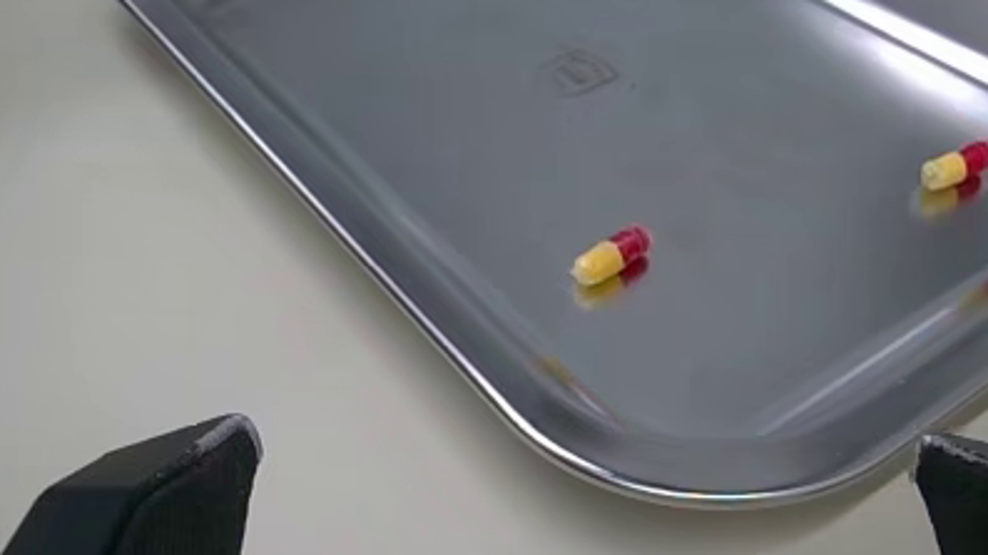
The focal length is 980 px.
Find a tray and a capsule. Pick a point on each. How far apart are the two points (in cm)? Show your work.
Tray: pixel (518, 26), depth ≈ 30.9 cm
Capsule: pixel (623, 250), depth ≈ 22.8 cm
Gap across the image ≈ 8.7 cm
Depth gap = 30.9 - 22.8 = 8.1 cm
Straight-line distance = √(gap across the image² + depth gap²) = √(8.7² + 8.1²) = 11.9 cm
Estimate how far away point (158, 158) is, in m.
0.272
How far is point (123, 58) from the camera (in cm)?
30.9
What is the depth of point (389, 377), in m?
0.214
